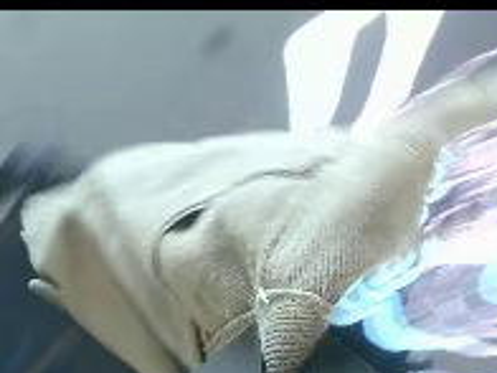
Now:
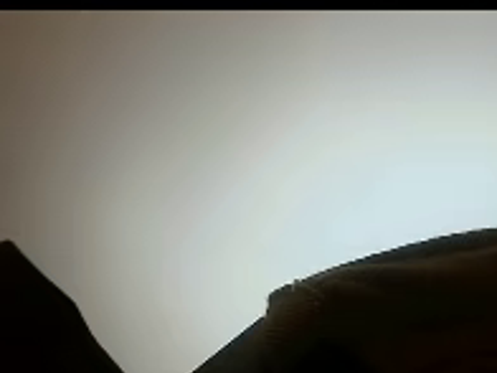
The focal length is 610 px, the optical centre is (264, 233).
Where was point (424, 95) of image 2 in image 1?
[353, 38]
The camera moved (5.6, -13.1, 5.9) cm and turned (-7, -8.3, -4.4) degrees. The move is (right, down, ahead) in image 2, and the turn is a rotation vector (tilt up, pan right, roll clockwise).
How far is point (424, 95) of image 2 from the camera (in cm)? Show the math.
Same point in image 1: (353, 38)
Lens distortion: small
With the camera's turn undone = (353, 38) rotated by (7, 8.3, 4.4) degrees = (472, -45)
Parallax in y = -45 − 95 = -140 px
Pixels from centre = -45 − 233 = -278 px
Depth = (focal length × move down − pixels from centre × move ahead) ÷ parallax = (610 × (-13.1) − (-278) × 5.9) ÷ (-140) = (-7991 − (-1640.2)) ÷ (-140) = -6350.8 ÷ (-140) = 45.4 cm
